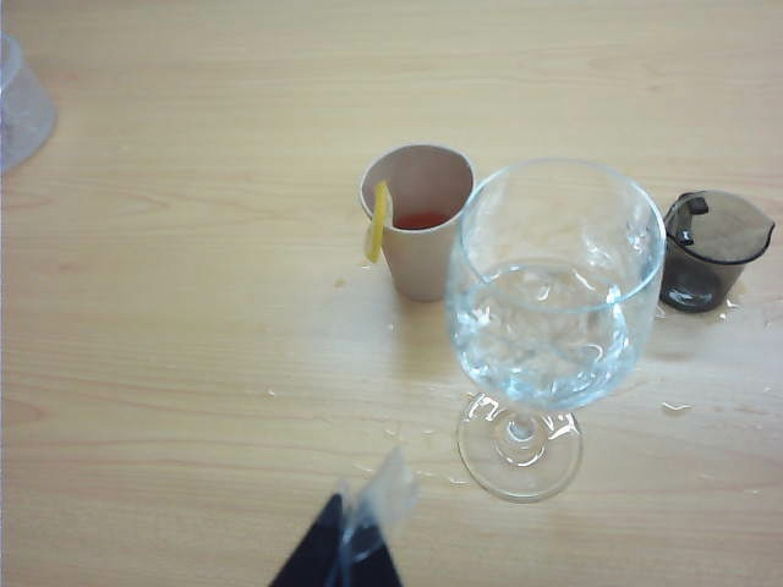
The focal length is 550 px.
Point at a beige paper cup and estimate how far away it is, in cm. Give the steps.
Pixel: (428, 177)
Edges: (392, 274), (427, 144)
Apparent span = √((427 - 392)² + (274 - 144)²) = 135 px
Physical span ≈ 9.0 cm
Depth = focal length · physical span / apparent span = 550 · 9.0 / 135 = 36.7 cm
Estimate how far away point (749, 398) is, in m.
0.34
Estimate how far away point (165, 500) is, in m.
0.34
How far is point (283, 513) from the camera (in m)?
0.33
